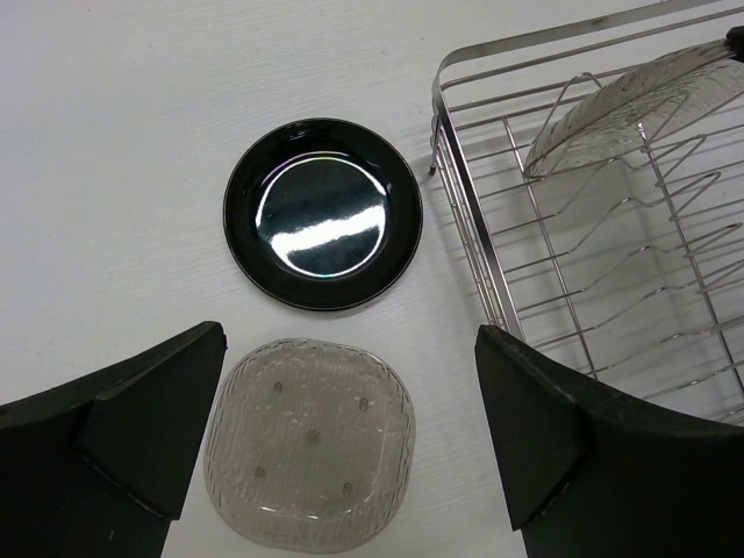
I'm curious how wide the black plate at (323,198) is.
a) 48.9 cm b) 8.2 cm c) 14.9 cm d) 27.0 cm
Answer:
c)
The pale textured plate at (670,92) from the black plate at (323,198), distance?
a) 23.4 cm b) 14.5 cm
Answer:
a)
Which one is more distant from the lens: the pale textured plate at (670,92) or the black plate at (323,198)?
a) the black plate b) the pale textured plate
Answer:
a)
